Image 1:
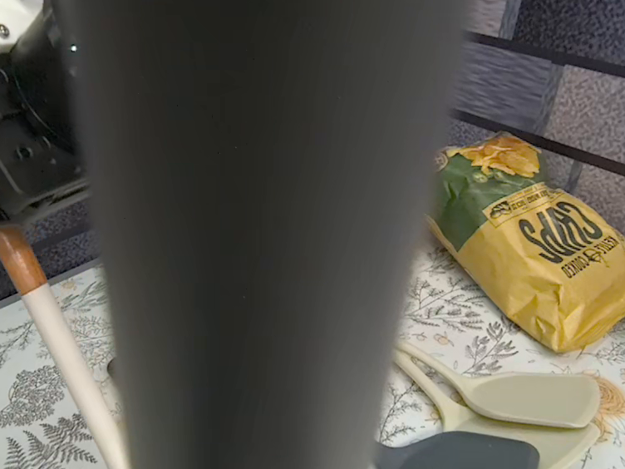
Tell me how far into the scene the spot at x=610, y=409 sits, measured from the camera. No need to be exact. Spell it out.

Five hundred nine millimetres.

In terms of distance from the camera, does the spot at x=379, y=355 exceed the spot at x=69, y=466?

Nope.

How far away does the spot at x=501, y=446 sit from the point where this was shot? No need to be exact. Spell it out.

Four hundred eight millimetres.

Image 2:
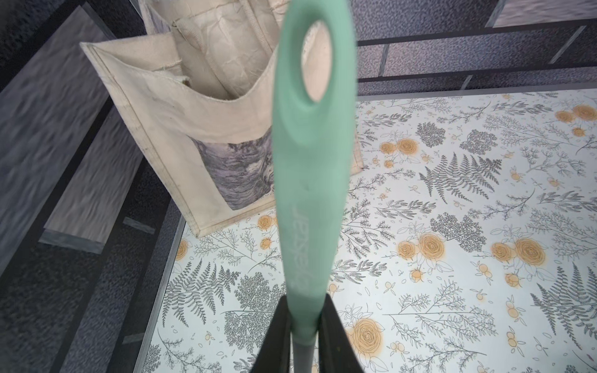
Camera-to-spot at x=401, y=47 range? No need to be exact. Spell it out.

Four hundred forty-four millimetres.

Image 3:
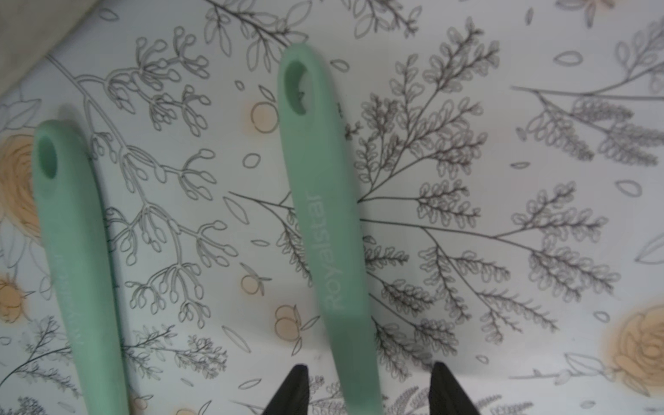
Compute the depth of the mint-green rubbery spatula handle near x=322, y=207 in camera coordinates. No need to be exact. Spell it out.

Eighty-six millimetres.

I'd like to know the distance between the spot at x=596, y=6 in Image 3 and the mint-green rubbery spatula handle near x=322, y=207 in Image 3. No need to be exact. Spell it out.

Eighty-six millimetres.

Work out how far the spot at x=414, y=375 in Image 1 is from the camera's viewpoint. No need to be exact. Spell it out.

Five hundred twelve millimetres.

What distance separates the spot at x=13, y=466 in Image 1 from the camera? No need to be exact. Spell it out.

Three hundred eighty-nine millimetres.

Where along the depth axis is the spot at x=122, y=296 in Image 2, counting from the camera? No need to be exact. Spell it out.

Three hundred fifty millimetres.

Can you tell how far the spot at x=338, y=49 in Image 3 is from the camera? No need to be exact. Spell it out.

Eighty-five millimetres.

